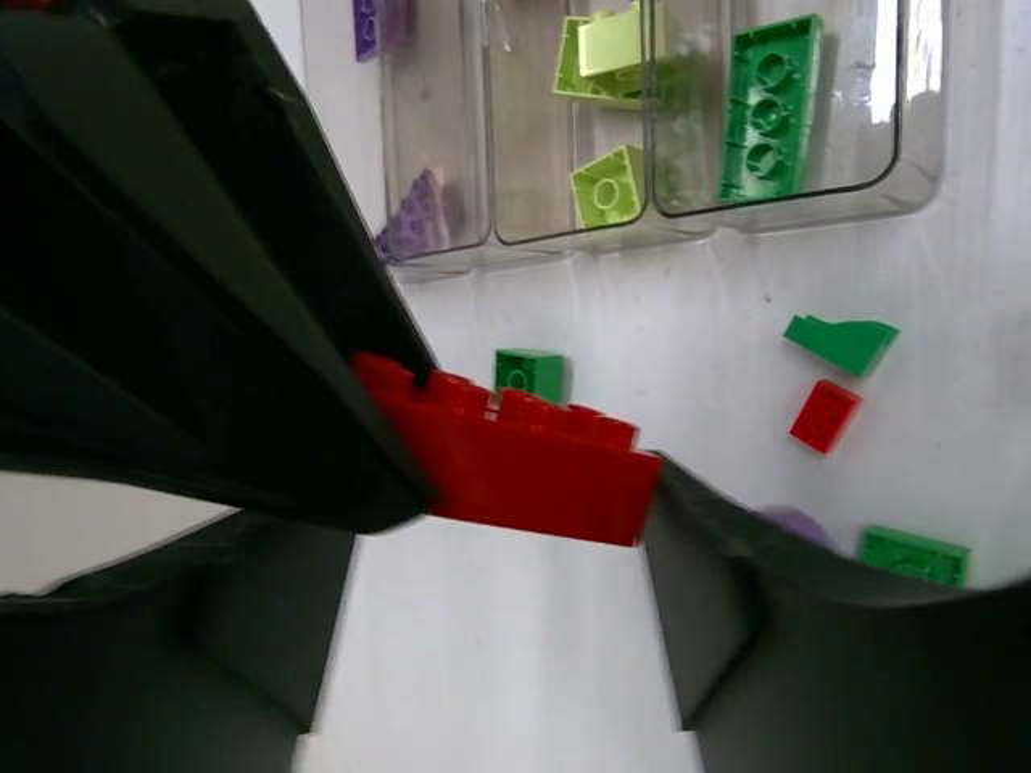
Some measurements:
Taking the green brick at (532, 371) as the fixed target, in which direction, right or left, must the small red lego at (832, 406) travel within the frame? Left
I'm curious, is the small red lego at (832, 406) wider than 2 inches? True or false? False
